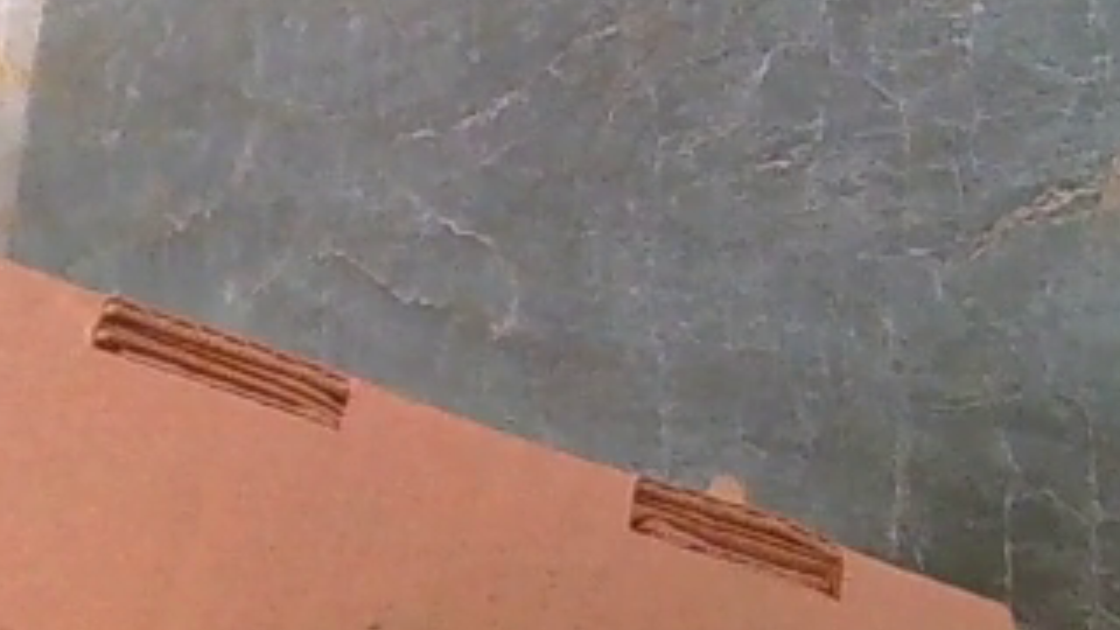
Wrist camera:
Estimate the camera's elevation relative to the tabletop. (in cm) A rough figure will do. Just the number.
19
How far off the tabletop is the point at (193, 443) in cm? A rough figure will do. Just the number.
15
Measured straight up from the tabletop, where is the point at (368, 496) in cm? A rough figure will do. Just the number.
13
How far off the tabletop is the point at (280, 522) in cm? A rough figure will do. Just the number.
14
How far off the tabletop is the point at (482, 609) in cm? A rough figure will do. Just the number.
13
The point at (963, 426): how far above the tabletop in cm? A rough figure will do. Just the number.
0
